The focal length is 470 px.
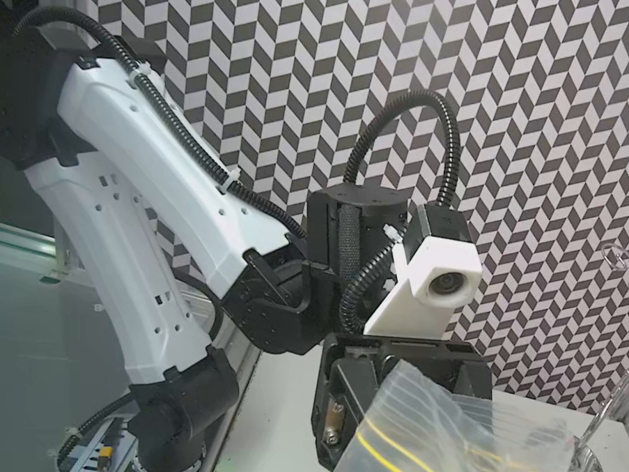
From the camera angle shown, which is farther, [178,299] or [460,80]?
[460,80]

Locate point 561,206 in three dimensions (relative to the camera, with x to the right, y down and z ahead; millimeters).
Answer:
(395, -48, 691)

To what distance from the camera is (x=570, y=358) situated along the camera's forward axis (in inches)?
31.19

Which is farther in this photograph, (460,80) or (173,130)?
(460,80)

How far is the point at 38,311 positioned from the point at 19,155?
1.149 feet

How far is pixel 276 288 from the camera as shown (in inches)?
13.65

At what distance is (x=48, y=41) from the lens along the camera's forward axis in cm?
41.9

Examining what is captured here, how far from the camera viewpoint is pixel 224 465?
0.594 m

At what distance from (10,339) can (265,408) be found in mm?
317

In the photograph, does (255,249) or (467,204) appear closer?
(255,249)

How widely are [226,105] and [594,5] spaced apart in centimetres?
50.4

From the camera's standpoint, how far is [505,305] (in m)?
0.778

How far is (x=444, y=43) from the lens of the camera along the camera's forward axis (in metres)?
0.629

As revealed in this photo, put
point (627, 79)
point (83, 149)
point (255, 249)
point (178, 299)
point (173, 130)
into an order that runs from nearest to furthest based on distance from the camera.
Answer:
1. point (255, 249)
2. point (173, 130)
3. point (83, 149)
4. point (178, 299)
5. point (627, 79)

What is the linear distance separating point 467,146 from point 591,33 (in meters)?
0.211

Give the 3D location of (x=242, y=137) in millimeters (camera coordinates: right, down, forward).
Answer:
(-89, -123, 729)

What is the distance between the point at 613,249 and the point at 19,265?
92.2 centimetres

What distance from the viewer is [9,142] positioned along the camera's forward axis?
18.34 inches

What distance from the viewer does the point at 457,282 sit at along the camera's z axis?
248 millimetres

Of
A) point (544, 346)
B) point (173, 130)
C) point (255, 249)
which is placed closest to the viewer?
point (255, 249)

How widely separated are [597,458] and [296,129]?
719 mm

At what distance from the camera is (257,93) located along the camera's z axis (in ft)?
2.295

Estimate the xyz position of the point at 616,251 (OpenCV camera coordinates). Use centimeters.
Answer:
(50.6, 1.9, 69.9)
